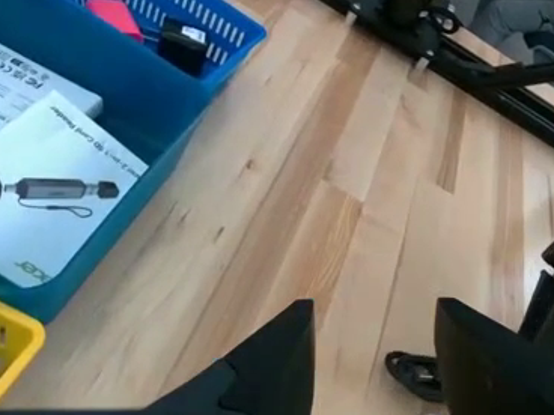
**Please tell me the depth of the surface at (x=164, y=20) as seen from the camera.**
42.8 centimeters.

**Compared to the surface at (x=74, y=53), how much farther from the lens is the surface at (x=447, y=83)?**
27.1 centimeters.

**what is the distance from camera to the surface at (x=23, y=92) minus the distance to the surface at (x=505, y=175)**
-20.5 centimeters.

